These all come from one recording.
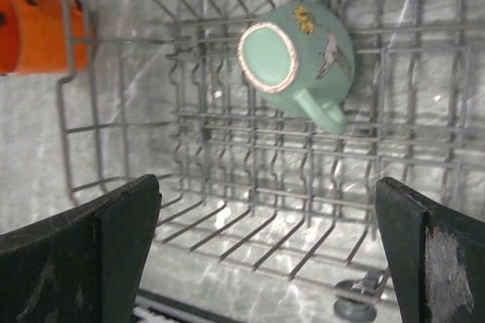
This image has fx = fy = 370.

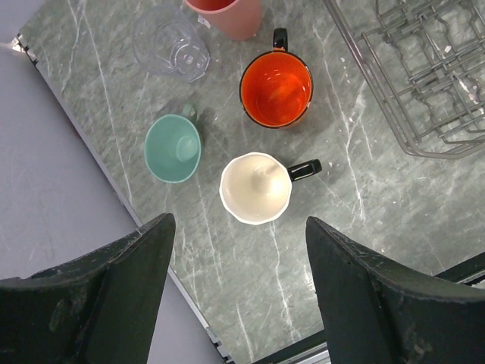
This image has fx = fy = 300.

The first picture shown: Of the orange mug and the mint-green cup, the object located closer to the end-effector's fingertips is the mint-green cup.
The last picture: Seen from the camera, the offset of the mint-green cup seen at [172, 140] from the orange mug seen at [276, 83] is 0.156 metres left, 0.075 metres down and 0.041 metres forward.
